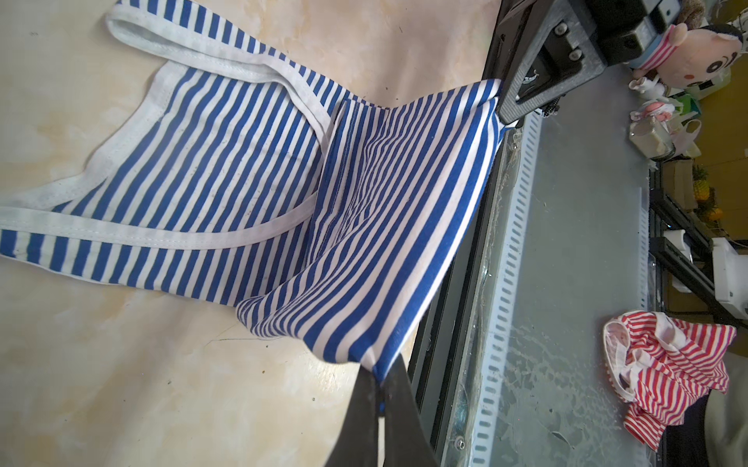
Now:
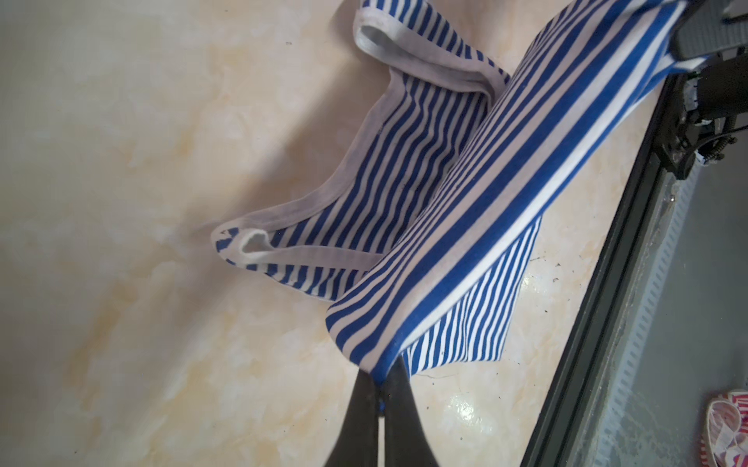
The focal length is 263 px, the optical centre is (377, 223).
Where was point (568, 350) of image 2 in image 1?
hidden
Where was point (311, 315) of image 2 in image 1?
[89, 293]
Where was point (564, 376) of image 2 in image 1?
[431, 320]
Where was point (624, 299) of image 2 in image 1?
[485, 240]
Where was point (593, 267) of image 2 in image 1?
hidden
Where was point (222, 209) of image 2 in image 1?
out of view
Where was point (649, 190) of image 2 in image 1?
hidden
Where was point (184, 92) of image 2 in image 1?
out of view
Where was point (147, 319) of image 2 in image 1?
out of view
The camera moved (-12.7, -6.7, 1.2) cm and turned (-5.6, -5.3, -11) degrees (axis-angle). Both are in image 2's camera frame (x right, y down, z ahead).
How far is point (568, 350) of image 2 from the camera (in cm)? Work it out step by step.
Same point in image 1: hidden, so can't triangulate
Depth ~ 27.4 cm
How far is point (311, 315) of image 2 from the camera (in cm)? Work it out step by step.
Same point in image 1: (89, 293)
Lens distortion: small
Without the rotation = (89, 293) rotated by (5.6, 5.3, 11) degrees = (135, 213)
Shift in x = 135 - 311 = -176 px
Pixels from centre = 135 - 377 = -242 px
Depth = (focal length * move right - pixels from centre * move ahead) / shift = (263 * (-12.7) - (-242) * 1.2) / (-176) = (-3340.1 - (-290.4)) / (-176) = -3049.7 / (-176) = 17.3 cm
